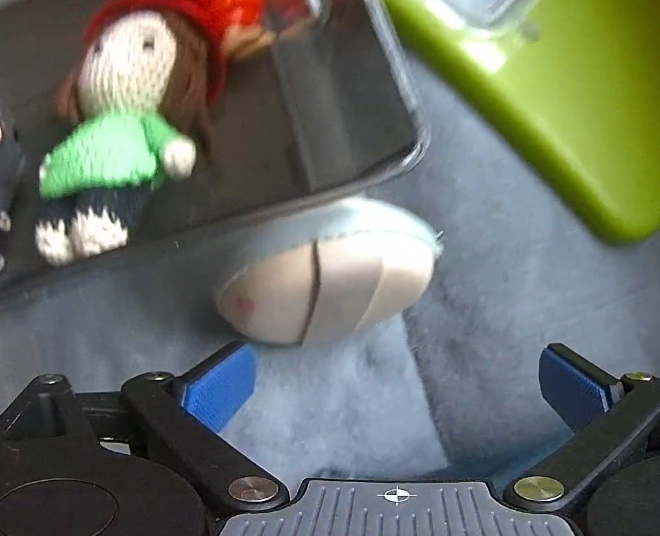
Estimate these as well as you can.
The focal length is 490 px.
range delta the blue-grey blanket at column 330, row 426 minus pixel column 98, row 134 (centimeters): 9.4
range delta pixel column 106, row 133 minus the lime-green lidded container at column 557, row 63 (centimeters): -8.5
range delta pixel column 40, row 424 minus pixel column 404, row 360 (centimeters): -20.1
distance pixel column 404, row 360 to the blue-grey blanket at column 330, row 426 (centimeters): 6.0
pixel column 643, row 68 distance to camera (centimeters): 27.5
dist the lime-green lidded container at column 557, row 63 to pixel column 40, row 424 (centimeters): 31.9
